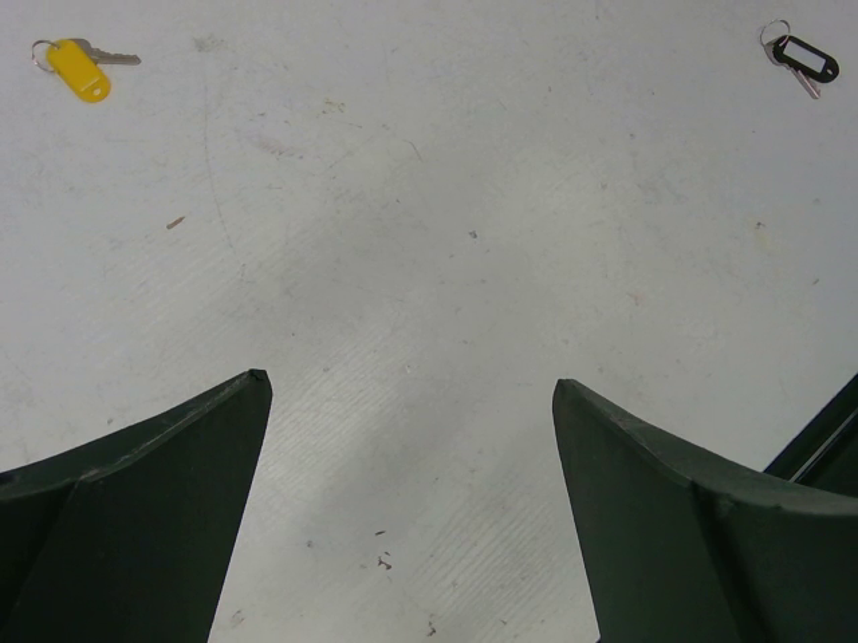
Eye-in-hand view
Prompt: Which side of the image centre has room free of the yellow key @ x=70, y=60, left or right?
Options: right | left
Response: right

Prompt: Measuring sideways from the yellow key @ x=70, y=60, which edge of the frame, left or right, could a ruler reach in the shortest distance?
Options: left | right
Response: left

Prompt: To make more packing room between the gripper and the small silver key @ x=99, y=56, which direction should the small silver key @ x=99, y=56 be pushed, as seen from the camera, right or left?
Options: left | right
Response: left

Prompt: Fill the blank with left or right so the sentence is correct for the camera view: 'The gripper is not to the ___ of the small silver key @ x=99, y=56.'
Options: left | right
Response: left

